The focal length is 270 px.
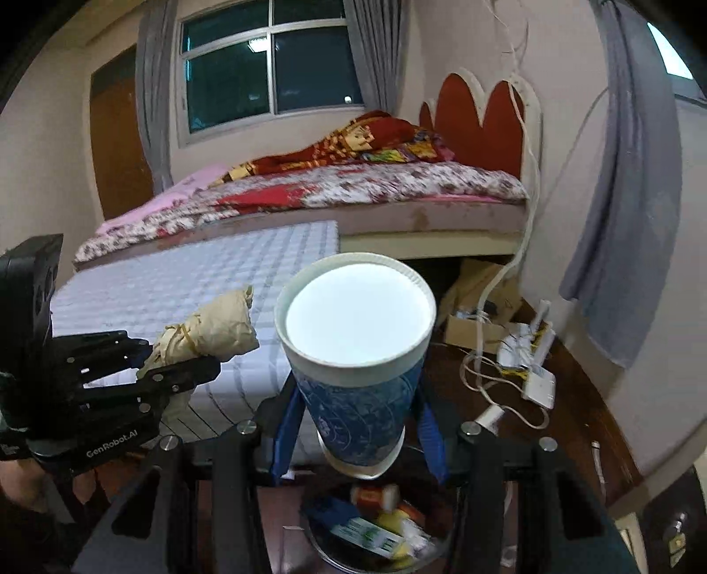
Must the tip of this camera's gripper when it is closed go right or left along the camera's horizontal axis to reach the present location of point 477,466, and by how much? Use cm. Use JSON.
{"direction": "right", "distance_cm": 3.2}

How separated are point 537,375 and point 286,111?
2379mm

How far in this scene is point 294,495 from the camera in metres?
0.508

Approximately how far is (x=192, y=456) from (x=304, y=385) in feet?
0.143

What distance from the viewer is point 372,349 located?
0.231 ft

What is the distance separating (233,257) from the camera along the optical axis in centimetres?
58.3

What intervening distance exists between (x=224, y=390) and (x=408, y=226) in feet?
2.351

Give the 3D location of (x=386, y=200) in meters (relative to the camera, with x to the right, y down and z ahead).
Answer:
(0.092, -0.311, 0.770)

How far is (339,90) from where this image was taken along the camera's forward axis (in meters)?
1.707

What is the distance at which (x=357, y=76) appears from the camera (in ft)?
5.088

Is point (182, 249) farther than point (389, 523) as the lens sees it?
Yes

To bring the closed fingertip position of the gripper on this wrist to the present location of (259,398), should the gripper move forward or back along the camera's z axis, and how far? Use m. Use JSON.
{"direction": "forward", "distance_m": 0.172}

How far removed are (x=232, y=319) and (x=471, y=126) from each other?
4.598 feet

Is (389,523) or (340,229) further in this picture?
(340,229)

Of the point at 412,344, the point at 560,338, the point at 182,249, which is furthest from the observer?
the point at 560,338

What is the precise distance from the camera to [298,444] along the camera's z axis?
1.267 ft

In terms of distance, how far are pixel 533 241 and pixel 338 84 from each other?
1.930 metres

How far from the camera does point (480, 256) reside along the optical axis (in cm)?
97.7

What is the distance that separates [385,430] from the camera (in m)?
0.092

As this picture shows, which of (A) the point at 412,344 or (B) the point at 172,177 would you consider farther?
(B) the point at 172,177

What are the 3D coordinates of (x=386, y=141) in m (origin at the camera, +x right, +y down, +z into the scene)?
(0.174, -0.911, 1.316)

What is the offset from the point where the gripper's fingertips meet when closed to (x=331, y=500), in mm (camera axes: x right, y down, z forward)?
(-39, 271, 214)

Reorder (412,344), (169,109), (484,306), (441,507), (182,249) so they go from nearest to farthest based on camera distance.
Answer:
(412,344) < (441,507) < (182,249) < (484,306) < (169,109)

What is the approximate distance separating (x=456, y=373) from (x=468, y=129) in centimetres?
115.5

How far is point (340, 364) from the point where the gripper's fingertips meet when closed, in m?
0.065

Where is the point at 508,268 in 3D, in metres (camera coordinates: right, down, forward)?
(0.597, -0.140, 0.937)

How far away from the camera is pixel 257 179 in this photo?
123.4 centimetres
